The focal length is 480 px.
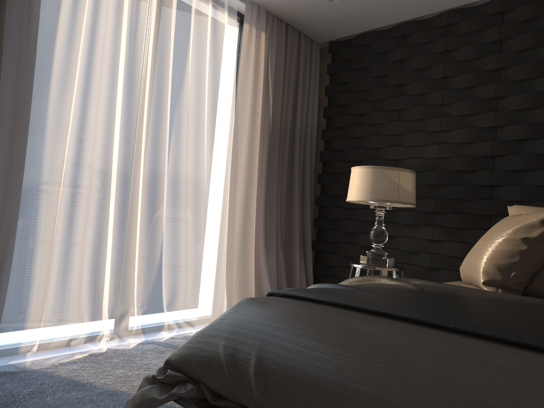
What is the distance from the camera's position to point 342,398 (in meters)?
1.14

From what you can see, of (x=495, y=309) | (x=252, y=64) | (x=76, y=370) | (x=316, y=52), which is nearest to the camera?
(x=495, y=309)

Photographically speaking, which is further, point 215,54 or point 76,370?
point 215,54

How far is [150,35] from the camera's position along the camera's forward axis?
120 inches

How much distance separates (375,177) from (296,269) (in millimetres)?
1322

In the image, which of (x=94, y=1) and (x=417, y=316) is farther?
(x=94, y=1)

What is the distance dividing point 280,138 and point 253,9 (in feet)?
3.33

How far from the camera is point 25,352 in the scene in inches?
104

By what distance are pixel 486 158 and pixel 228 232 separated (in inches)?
75.6

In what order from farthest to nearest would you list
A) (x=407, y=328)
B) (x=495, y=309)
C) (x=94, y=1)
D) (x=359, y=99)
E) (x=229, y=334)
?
(x=359, y=99)
(x=94, y=1)
(x=229, y=334)
(x=495, y=309)
(x=407, y=328)

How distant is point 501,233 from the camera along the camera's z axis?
77.9 inches

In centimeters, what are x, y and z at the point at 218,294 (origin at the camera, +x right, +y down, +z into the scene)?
(-39, 67, 367)

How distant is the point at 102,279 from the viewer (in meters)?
2.88

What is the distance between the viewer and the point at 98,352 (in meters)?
2.91

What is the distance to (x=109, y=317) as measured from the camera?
3024 mm

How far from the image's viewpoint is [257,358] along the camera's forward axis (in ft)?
4.56

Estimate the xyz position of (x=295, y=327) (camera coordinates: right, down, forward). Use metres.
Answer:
(0.07, 0.36, 1.41)

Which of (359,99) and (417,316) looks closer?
(417,316)

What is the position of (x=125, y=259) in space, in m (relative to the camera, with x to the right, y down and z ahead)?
(-0.87, 0.33, 3.02)

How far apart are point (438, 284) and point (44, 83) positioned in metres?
2.20

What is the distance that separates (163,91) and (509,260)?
229cm

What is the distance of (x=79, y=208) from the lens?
2788 mm

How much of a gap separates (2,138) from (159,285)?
1256 millimetres
